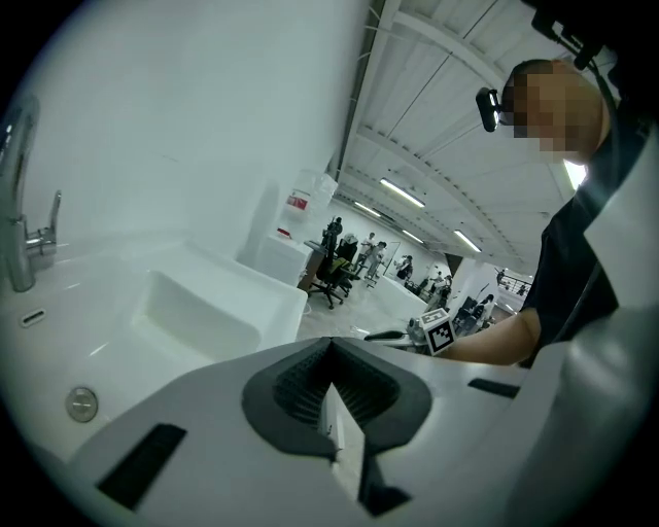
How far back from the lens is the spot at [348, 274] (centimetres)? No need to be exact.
232 centimetres.

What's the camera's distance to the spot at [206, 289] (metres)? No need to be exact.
0.31 metres.

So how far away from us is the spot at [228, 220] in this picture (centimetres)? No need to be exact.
70 centimetres.

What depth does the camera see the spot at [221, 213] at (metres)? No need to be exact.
0.63 metres.

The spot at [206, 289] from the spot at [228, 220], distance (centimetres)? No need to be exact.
53 centimetres.

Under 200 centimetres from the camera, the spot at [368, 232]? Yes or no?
No.

